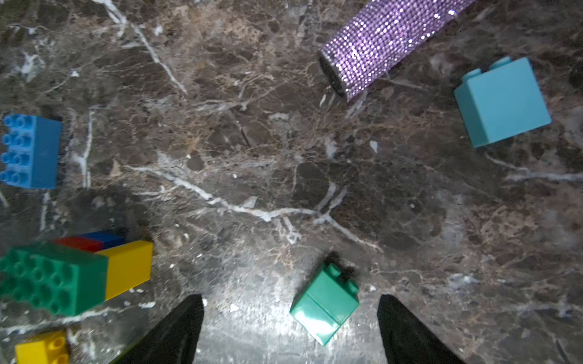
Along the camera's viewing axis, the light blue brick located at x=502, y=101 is 12cm out.
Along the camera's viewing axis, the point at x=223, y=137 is 17cm out.
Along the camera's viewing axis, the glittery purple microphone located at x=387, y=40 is 12cm out.
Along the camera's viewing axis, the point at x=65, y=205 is 21cm out.
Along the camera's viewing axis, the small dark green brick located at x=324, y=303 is 14cm out.
